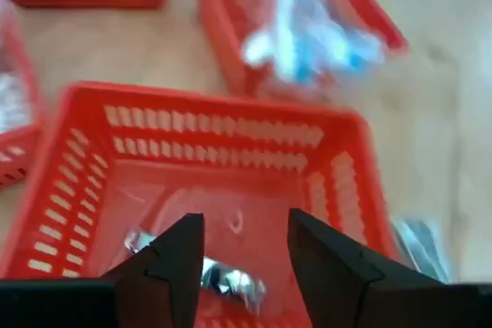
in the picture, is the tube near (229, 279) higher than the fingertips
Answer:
no
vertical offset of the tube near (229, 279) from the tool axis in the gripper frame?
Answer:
6 cm down
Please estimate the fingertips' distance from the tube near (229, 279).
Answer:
about 7 cm
